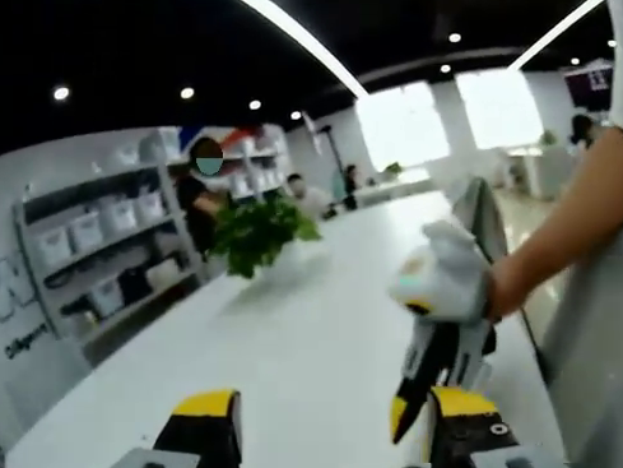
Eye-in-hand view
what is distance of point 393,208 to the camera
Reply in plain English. In camera coordinates, point 393,208 has a depth of 156.4 cm.
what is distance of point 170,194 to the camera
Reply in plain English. In camera coordinates, point 170,194 has a depth of 225.0 cm.
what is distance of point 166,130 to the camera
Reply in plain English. In camera coordinates, point 166,130 has a depth of 247.8 cm.
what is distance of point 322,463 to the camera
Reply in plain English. In camera coordinates, point 322,463 has a depth of 21.6 cm.
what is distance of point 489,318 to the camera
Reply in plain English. In camera coordinates, point 489,318 has a depth of 19.5 cm.
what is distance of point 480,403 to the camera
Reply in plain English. In camera coordinates, point 480,403 has a depth of 7.0 cm.
